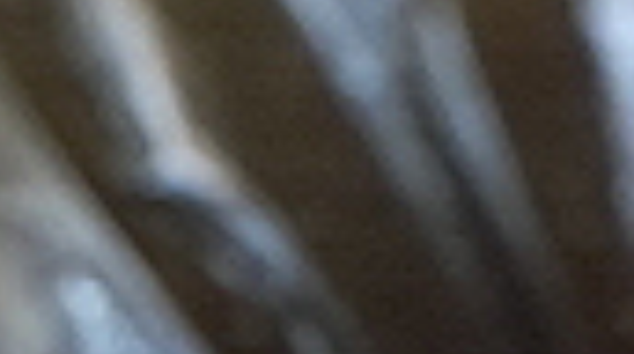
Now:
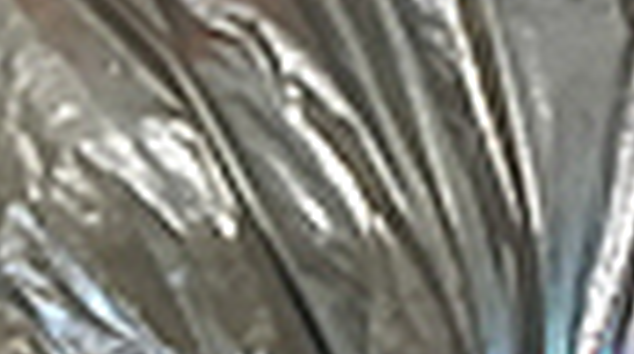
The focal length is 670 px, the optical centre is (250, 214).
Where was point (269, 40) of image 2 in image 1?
out of view
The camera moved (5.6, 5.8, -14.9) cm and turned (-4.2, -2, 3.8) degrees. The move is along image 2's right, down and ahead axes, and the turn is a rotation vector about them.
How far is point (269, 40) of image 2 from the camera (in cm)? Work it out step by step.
In image 1: out of view, so can't triangulate
Depth ≈ 12.1 cm
